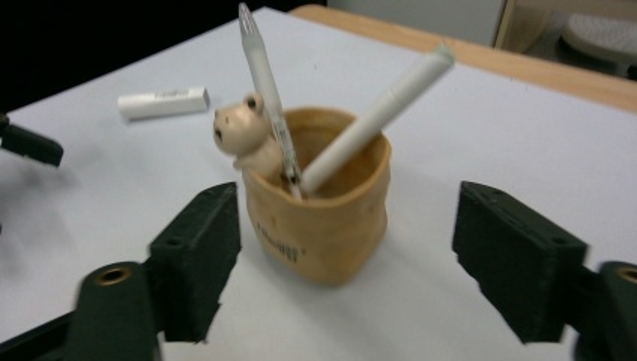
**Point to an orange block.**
The camera can't see the orange block from here.

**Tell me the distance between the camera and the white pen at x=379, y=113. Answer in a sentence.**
The distance from the camera to the white pen at x=379, y=113 is 6 in.

